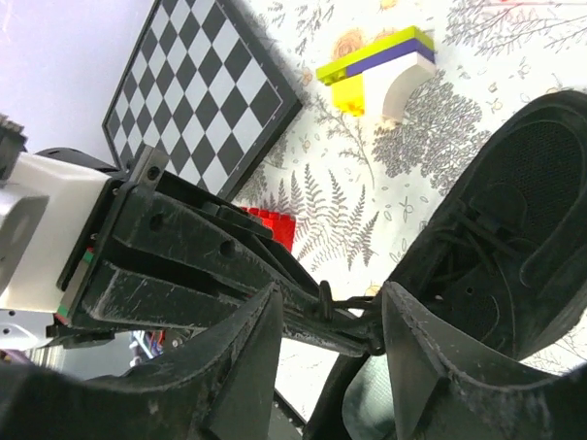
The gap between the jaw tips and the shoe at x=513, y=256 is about 119 millimetres.
